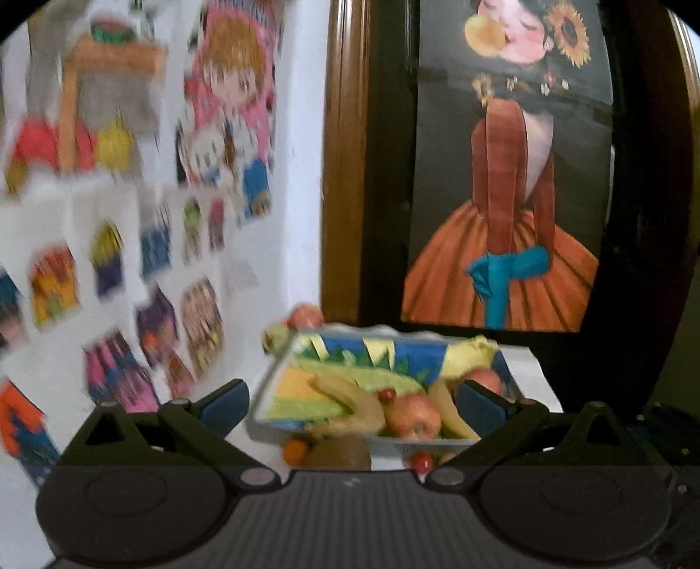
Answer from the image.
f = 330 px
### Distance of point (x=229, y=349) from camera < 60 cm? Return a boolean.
true

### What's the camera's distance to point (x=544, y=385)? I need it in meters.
0.466 m, roughly.

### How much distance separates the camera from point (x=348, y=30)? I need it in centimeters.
About 44.0 cm.

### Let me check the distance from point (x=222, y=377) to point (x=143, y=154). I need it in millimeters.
I'd say 278 mm.

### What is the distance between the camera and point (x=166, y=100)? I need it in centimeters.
21.2 cm, roughly.

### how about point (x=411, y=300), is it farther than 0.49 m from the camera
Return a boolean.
true

